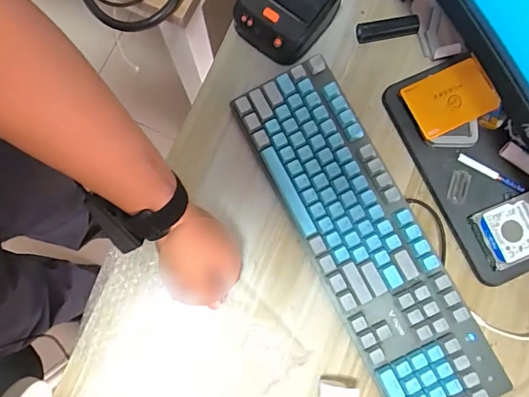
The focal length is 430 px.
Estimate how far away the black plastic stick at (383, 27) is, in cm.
56.8
